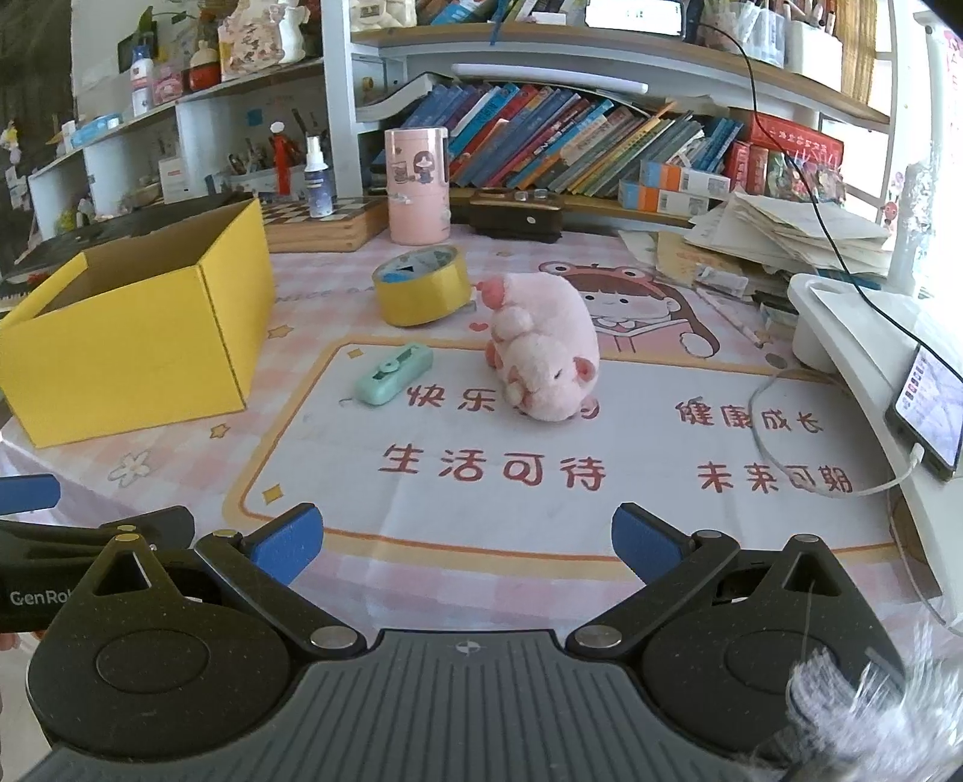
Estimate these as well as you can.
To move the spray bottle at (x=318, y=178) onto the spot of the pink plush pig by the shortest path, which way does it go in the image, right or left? right
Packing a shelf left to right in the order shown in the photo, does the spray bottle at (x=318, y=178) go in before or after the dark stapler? before
